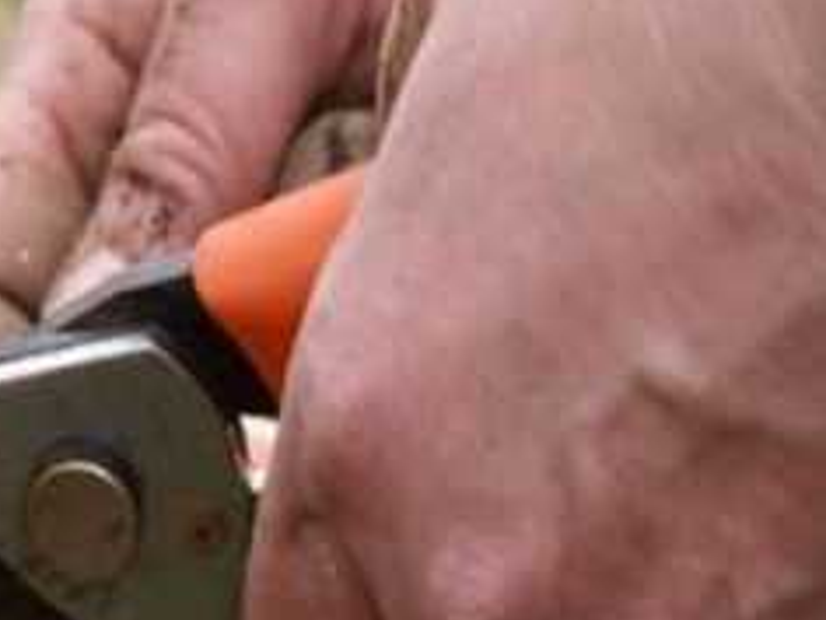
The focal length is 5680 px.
object width the pivot bolt (millimetres) = 15
depth at the pivot bolt (millimetres) = 760
